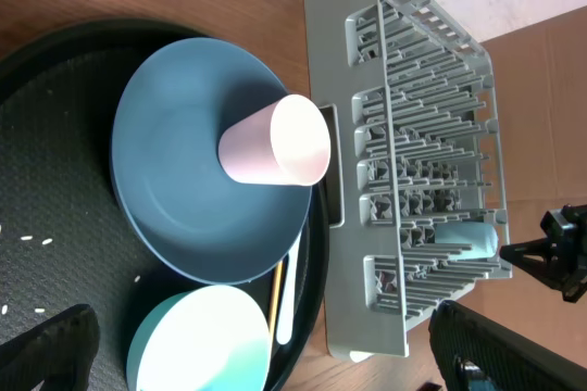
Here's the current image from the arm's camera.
State the up/down offset of the light-blue cup near column 201, row 340 from the gripper's pointing line in the gripper frame. Reply in plain English. -> About 6.9 inches down.
gripper has to go left to reach the light-blue cup near column 201, row 340? True or false? -> True.
Checking: how far is the light-blue cup near column 201, row 340 from my camera right now? Reply in plain English. -> I'd estimate 12.0 inches.
